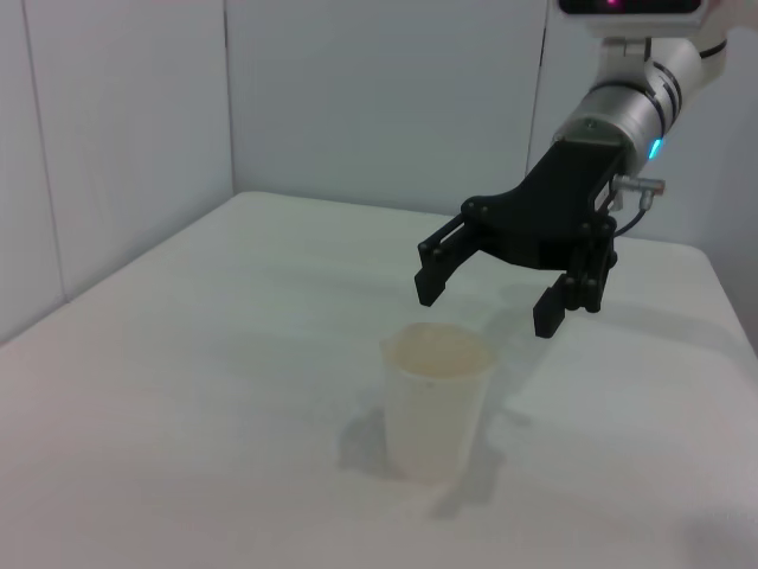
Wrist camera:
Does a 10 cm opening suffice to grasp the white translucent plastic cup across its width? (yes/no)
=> Yes.
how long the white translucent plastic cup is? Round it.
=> Roughly 10 cm.
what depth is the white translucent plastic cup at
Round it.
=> Roughly 41 cm.
